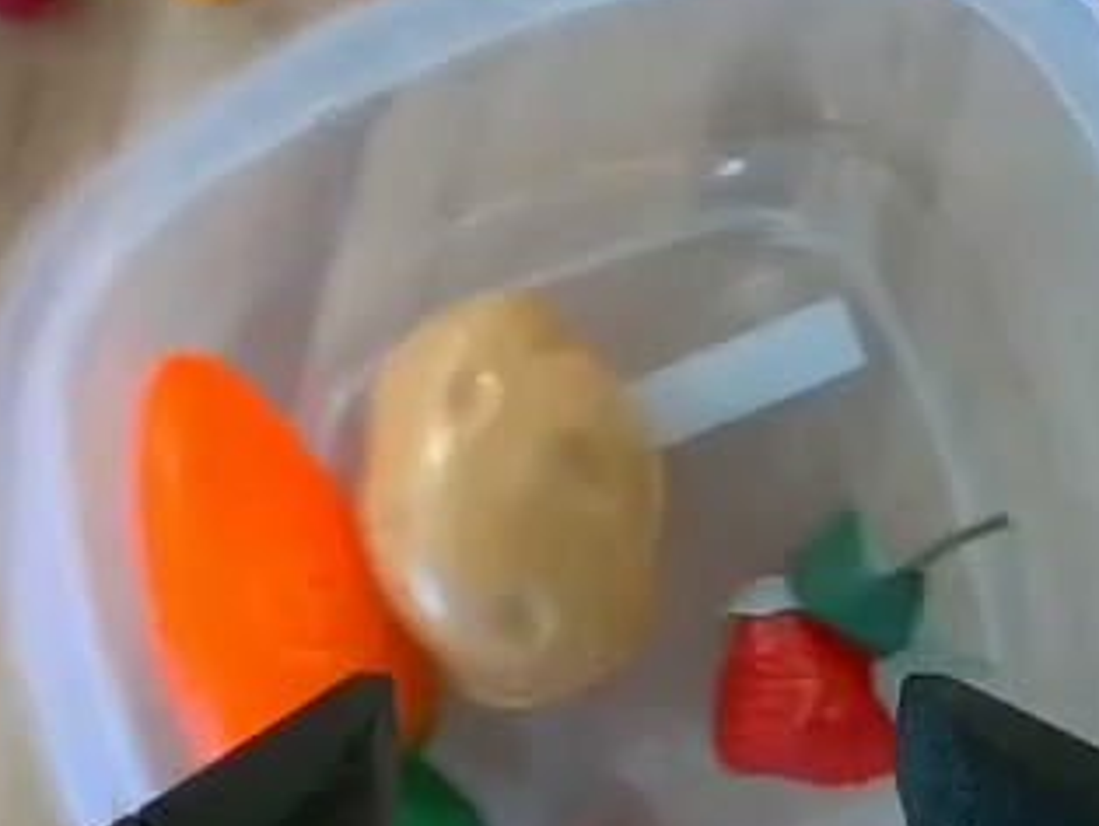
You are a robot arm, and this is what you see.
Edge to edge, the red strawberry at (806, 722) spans 2.3 centimeters.
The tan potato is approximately 4.2 centimeters in width.
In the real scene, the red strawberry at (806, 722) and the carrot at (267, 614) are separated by 7.8 centimeters, point to point.
